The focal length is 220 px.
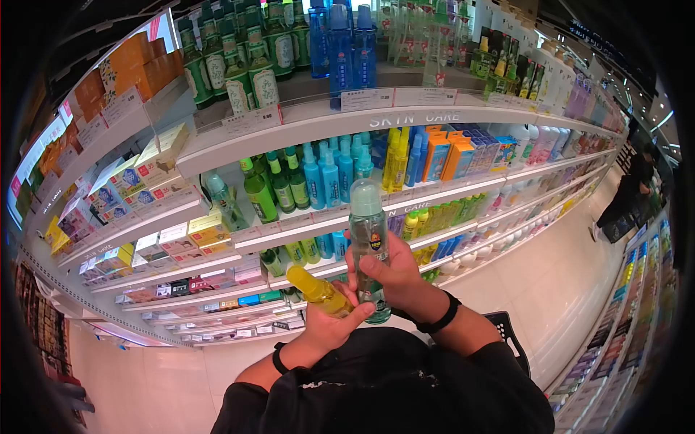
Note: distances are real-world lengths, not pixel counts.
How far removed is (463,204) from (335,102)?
0.630m

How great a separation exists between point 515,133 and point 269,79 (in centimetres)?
74.6

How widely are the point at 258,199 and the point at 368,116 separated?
0.289 m

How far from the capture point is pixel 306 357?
27.9cm

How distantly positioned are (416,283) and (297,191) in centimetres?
36.6

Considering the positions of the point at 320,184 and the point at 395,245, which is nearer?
the point at 395,245

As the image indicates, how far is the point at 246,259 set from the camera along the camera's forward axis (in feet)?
2.302

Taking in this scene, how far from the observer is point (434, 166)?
1.908ft

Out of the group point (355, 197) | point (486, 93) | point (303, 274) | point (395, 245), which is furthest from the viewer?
point (486, 93)

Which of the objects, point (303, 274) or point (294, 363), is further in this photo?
point (294, 363)

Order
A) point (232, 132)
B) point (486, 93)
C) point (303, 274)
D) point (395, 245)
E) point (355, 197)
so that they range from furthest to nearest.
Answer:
point (486, 93), point (232, 132), point (395, 245), point (355, 197), point (303, 274)

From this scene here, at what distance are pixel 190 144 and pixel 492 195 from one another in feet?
3.275

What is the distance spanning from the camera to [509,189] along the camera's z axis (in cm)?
78.7

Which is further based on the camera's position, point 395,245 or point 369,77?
point 369,77

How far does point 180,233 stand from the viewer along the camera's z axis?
1.433 ft

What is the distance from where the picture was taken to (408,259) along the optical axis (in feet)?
0.854

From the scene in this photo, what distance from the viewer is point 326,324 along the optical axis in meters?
0.266

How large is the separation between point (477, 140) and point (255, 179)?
59.0 cm

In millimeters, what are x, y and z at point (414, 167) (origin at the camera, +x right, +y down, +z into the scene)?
(178, -135, 567)

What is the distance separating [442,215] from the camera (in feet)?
2.510

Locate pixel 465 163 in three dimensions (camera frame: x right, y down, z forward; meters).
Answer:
(0.328, -0.153, 0.552)

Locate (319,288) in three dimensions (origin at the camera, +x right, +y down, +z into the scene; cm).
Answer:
(-2.8, 6.9, 21.0)

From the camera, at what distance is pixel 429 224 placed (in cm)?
77.4
